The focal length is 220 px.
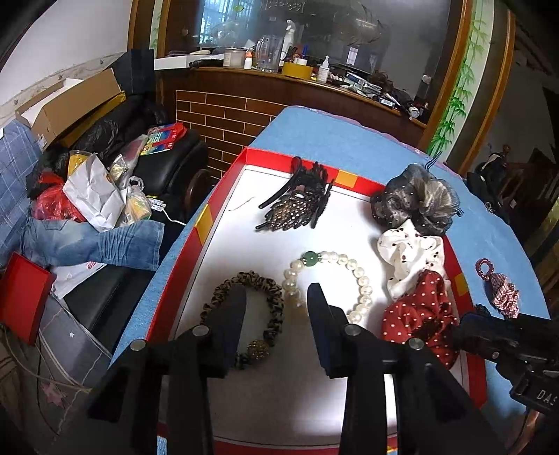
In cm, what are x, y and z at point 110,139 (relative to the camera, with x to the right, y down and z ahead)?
(-56.9, -32.4, 51.2)

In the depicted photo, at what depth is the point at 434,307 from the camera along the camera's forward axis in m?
0.116

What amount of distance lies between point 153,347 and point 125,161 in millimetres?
804

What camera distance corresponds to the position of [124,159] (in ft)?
1.986

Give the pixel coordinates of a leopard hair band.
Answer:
(273, 298)

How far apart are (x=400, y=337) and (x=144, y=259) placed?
25.27 inches

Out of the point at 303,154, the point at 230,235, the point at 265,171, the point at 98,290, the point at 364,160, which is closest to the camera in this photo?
the point at 230,235

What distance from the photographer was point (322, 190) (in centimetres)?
18.9

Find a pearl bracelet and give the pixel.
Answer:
(360, 277)

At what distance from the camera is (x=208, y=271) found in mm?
146

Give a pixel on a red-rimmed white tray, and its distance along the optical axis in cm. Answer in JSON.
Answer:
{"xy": [224, 196], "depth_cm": 18.6}

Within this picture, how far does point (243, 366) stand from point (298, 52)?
0.934 meters

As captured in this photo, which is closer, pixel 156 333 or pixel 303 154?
pixel 156 333

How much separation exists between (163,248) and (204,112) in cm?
59.5

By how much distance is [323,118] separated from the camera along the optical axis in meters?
0.497

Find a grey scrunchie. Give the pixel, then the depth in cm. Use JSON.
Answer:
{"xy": [419, 200], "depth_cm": 17.6}

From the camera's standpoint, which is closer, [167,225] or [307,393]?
[307,393]

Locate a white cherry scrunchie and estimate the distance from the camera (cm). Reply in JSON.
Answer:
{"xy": [405, 256], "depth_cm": 15.4}

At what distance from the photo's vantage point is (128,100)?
0.576 m

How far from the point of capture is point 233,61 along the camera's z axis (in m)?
0.594

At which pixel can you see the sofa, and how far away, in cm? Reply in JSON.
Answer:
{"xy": [172, 155], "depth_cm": 69.5}

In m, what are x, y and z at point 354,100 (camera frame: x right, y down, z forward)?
(0.266, -0.463, 0.607)

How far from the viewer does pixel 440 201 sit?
0.545 ft
